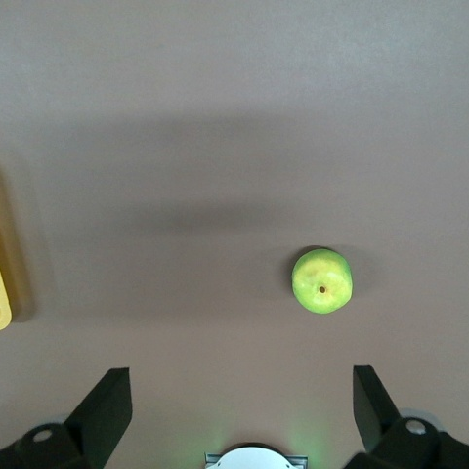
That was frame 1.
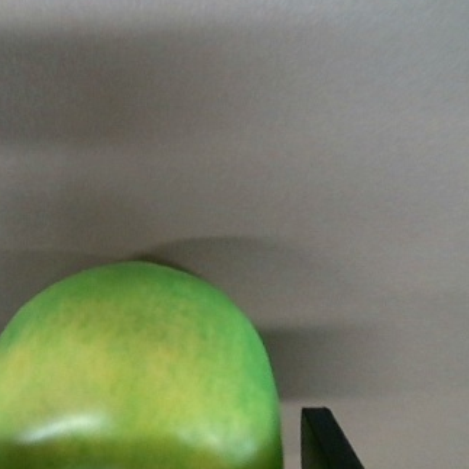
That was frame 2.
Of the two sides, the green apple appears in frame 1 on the right.
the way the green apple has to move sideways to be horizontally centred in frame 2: right.
